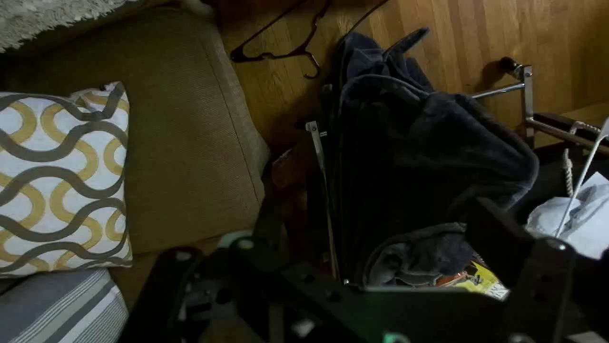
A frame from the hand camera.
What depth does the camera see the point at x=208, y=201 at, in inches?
It's about 34.6 in away.
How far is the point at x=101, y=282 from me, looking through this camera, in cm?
That's 97.6 cm.
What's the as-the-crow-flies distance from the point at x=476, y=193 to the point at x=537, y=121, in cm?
It comes to 75.3 cm.
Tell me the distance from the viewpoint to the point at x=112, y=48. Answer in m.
Around 0.758 m.
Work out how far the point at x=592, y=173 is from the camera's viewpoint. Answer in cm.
Roughly 81.3 cm.
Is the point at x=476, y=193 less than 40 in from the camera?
Yes
